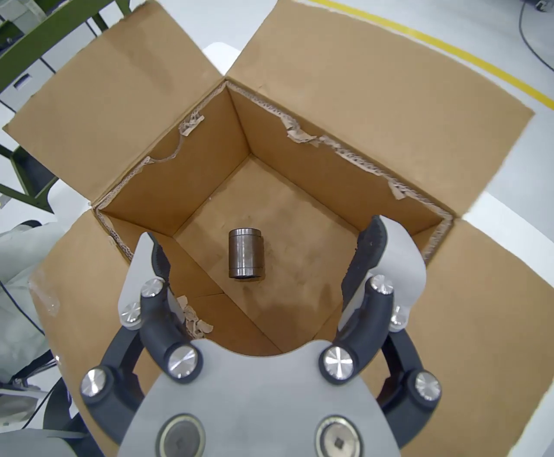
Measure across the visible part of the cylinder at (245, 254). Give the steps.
Physical span ~ 5.3 cm
Edges: (228, 255), (264, 254)
Span in pixels = sqrt((264 - 228)**2 + (255 - 254)**2) = 36 px
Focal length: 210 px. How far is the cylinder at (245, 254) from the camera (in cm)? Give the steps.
Depth = focal length * physical span / span in pixels = 210 * 5.3 / 36 = 30.9 cm
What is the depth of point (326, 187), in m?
0.291
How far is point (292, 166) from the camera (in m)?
0.318
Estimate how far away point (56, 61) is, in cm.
112.8
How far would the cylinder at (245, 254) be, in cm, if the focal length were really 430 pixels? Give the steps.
Depth = focal length * physical span / span in pixels = 430 * 5.3 / 36 = 63.3 cm
